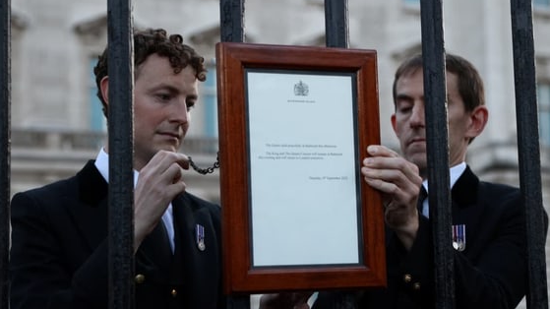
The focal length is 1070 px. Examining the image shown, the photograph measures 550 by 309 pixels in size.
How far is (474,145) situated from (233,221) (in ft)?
79.6

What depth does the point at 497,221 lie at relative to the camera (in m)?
2.49

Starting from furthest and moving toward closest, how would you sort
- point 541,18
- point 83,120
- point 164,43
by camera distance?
point 541,18 → point 83,120 → point 164,43

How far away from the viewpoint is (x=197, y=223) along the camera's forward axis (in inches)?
105

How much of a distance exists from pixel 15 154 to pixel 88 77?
7.51ft

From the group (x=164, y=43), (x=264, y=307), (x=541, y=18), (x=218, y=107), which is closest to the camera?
(x=218, y=107)

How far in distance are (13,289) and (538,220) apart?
107cm

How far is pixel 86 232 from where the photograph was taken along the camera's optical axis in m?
2.42

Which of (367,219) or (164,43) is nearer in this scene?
(367,219)

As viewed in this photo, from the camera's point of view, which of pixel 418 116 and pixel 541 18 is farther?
pixel 541 18

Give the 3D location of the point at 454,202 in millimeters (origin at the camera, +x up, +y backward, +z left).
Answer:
(-118, -2659, -443)

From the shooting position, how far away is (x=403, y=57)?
25225mm

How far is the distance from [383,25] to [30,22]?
26.7 feet

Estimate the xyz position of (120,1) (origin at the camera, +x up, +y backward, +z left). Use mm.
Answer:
(251, -1757, 253)

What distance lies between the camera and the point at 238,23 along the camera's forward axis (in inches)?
70.2

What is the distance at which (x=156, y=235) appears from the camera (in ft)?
8.10

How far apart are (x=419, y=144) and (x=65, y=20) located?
20267 mm

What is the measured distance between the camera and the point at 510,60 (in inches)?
1009

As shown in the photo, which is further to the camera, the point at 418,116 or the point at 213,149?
the point at 213,149

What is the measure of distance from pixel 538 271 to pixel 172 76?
3.59ft

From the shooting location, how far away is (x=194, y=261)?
2.53m

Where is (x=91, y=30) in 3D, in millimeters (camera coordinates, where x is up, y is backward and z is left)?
(2574, -22325, 3835)

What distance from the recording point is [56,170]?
21501mm
